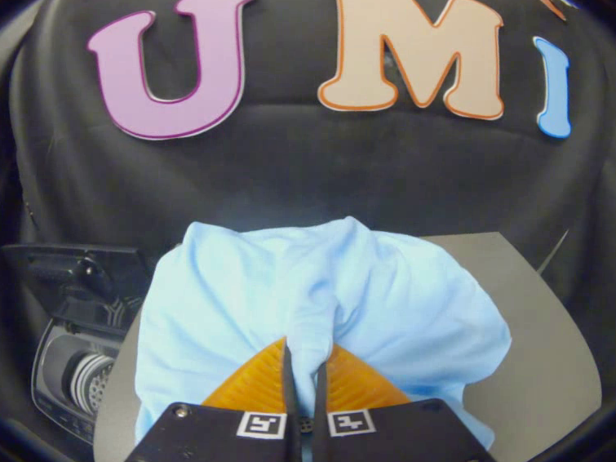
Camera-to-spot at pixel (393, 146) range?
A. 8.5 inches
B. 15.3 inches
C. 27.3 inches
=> B.
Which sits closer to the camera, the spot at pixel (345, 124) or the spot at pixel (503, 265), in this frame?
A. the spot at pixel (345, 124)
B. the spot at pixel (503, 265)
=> B.
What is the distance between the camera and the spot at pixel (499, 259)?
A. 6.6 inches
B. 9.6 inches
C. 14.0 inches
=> B.
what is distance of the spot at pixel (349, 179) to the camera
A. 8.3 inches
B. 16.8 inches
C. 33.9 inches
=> B.
